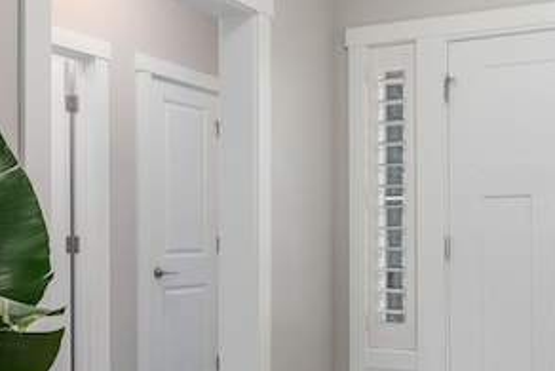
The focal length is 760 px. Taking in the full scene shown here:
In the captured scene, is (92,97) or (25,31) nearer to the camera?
(25,31)

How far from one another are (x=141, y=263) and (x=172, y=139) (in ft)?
2.54

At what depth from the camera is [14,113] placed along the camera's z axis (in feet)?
7.36

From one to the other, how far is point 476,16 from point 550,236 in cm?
107

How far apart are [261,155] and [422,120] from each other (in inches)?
32.5

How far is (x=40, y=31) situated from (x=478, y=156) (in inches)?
77.0

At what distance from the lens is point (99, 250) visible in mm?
4129

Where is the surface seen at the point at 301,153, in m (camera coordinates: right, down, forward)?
(0.12, -0.15, 3.57)

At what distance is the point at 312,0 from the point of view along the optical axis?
3728 mm

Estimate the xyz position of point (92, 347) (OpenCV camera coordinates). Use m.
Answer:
(-0.95, 0.84, 4.05)

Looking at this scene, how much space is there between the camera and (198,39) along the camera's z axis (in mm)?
4899

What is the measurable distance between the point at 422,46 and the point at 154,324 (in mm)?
2175

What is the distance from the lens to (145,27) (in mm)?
4492

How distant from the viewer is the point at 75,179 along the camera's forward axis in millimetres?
4178

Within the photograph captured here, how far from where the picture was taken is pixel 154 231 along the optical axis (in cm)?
448

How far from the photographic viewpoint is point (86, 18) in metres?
4.14

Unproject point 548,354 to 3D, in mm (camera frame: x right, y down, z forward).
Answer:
(1199, 748, 3181)

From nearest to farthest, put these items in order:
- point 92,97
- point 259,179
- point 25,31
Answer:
1. point 25,31
2. point 259,179
3. point 92,97

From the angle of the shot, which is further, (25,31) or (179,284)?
(179,284)

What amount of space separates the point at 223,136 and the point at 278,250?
0.55 m

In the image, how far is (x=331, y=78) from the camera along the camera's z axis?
151 inches

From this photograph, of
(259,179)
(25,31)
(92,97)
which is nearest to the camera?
(25,31)
